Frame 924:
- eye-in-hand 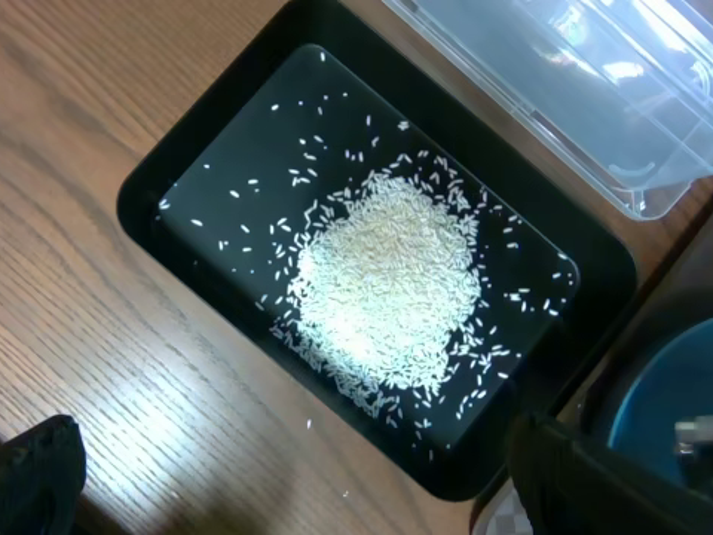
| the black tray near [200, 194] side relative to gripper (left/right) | Left |
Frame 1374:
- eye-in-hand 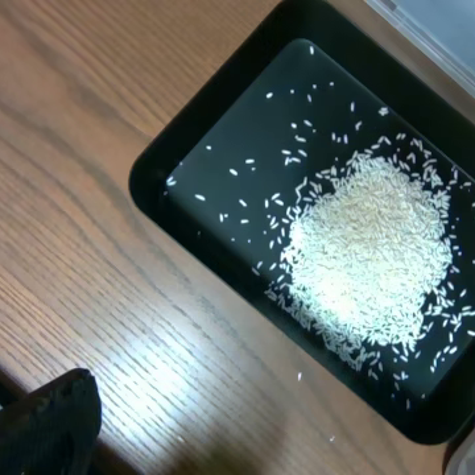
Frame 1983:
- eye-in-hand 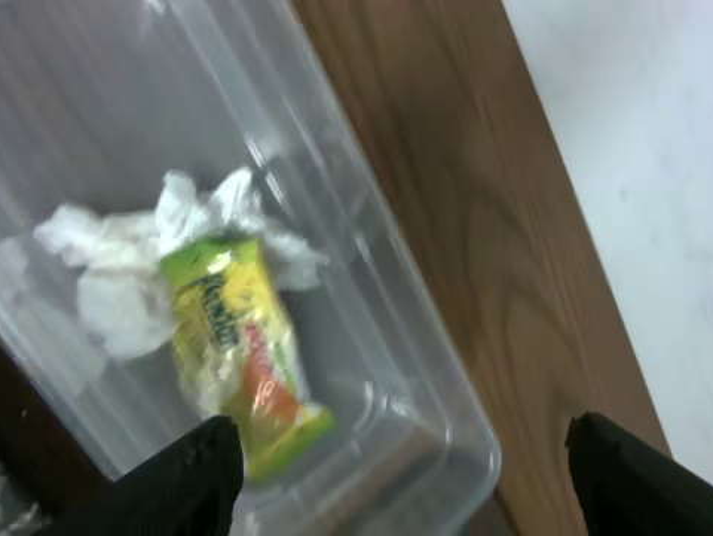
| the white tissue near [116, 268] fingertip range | 18.5cm |
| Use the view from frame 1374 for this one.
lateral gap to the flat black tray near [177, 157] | 7.7cm to the left |
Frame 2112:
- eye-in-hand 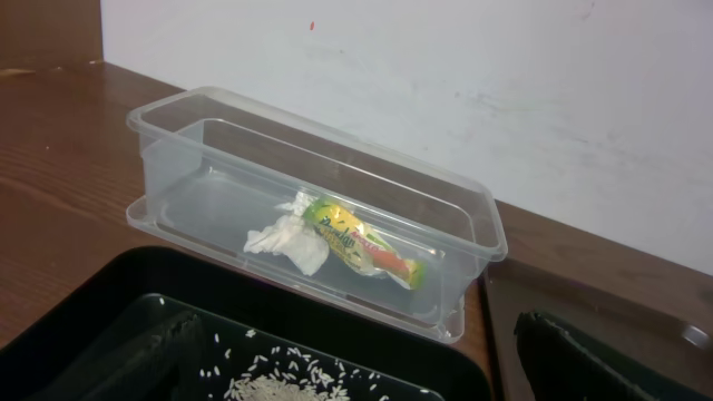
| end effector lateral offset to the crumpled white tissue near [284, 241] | 6.6cm to the left |
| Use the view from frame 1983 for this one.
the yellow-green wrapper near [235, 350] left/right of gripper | Left |
